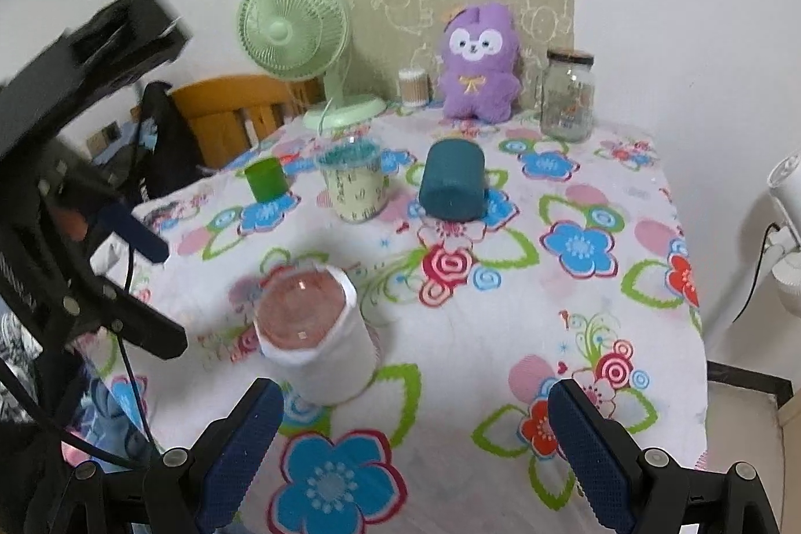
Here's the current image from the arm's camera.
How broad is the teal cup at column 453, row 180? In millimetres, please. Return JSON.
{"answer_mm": 64}

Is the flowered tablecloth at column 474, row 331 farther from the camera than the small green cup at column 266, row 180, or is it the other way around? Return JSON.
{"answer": "small green cup"}

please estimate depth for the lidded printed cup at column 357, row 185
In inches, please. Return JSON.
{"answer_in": 13.7}

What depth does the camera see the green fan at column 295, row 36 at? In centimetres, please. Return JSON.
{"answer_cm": 45.6}

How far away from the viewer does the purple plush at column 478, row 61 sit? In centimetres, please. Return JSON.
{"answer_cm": 49.7}

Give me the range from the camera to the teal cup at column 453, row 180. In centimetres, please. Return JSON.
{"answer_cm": 33.1}

